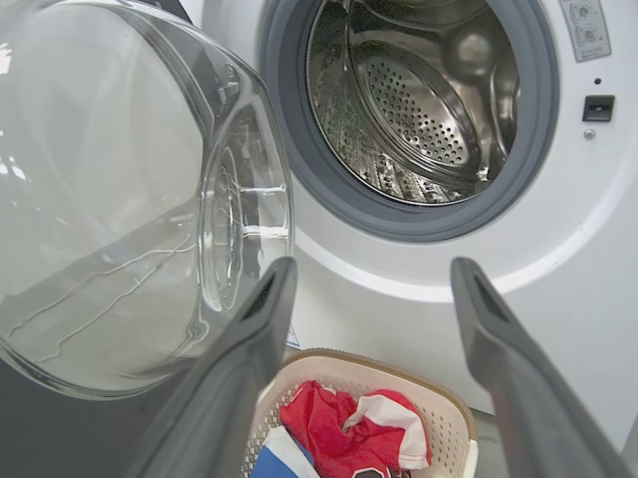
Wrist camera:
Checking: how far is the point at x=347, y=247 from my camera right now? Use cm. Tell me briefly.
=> Roughly 56.0 cm.
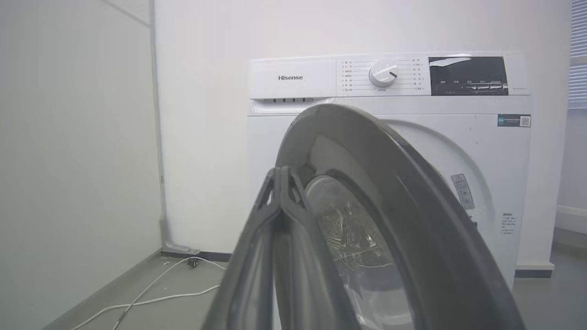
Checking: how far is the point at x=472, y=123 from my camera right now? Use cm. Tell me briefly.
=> Roughly 45.3 cm.
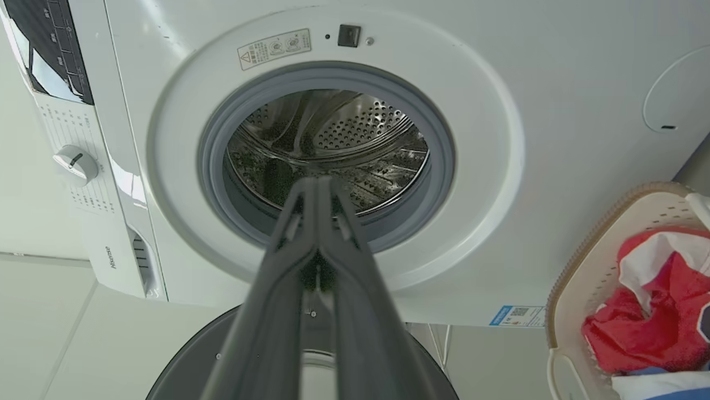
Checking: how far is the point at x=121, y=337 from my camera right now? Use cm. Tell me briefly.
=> Roughly 131.2 cm.
